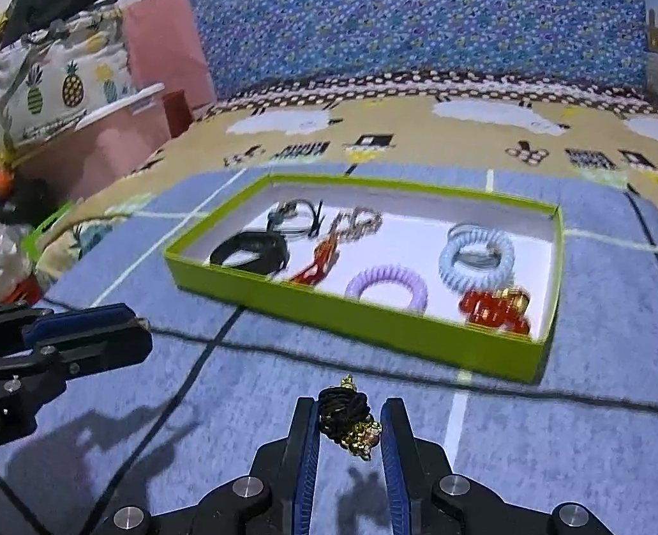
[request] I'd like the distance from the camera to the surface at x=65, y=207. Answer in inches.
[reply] 39.4 in
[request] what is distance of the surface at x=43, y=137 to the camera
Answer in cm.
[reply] 88.9 cm
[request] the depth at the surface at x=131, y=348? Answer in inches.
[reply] 6.1 in
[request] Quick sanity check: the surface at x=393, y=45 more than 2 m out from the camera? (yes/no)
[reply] no
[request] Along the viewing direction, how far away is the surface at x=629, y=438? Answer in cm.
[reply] 13.8 cm
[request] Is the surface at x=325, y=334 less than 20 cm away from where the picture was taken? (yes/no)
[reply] no
